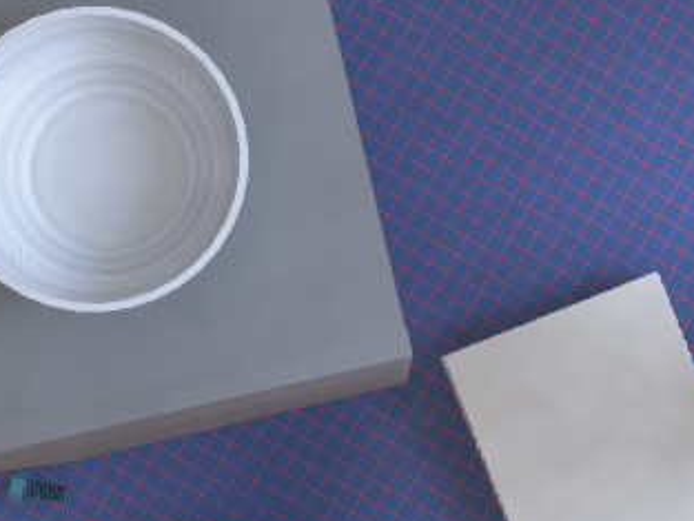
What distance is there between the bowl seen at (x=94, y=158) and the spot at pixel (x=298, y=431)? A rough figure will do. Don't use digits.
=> Fifty-seven centimetres
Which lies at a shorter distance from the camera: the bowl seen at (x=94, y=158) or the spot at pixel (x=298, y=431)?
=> The bowl seen at (x=94, y=158)
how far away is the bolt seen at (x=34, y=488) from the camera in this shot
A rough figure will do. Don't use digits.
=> One hundred twenty-four centimetres
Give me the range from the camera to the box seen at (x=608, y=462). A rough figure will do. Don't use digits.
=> One hundred twenty centimetres
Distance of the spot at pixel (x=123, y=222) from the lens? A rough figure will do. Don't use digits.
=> Seventy centimetres
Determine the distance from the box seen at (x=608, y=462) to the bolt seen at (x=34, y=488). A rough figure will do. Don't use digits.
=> Thirty-nine centimetres
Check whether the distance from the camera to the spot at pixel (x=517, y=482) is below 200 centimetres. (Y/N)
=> Y
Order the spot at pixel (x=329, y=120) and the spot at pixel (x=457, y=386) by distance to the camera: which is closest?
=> The spot at pixel (x=329, y=120)
